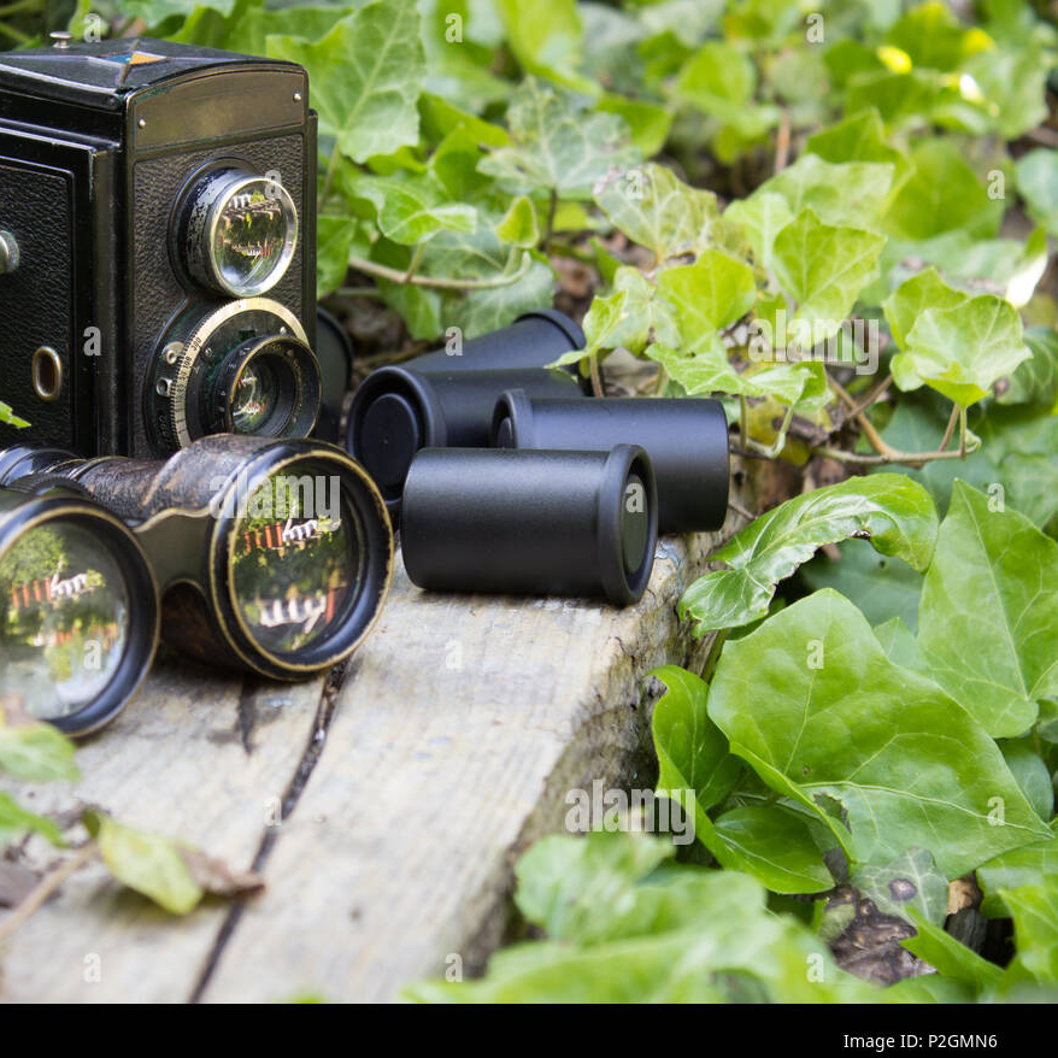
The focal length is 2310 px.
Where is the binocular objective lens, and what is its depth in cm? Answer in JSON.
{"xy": [53, 619], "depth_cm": 51.8}
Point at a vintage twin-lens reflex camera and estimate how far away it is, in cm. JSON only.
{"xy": [118, 250], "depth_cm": 58.3}
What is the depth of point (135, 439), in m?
0.600
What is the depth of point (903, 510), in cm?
58.8
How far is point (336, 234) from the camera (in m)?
0.732
